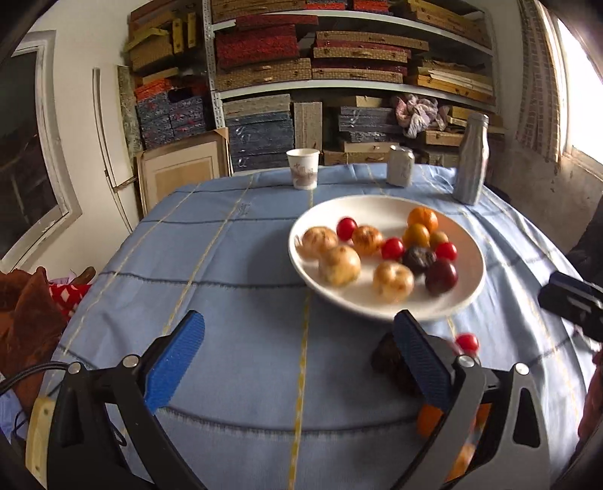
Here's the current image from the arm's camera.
What is the distance between the camera and point [312, 105] in centimetres?
Answer:
115.2
distance from camera to point [363, 358] in centimetres?
Answer:
18.6
What's the 3D distance point [363, 358] to point [312, 105] in centimetres?
Answer:
133.4
